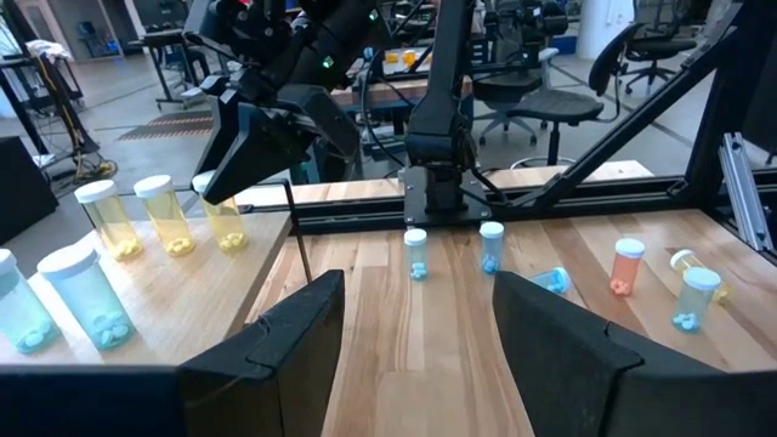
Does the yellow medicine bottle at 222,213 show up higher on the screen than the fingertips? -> yes
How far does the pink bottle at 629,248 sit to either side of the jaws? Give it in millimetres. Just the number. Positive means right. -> 234
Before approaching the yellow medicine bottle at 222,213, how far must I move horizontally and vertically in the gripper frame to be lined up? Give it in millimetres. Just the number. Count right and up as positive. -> (-143, -43)
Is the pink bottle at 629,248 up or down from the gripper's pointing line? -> down
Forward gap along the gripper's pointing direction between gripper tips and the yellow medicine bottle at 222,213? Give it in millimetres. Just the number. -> 194
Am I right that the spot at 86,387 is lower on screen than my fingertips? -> yes
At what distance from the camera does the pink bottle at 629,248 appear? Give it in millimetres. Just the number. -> 401
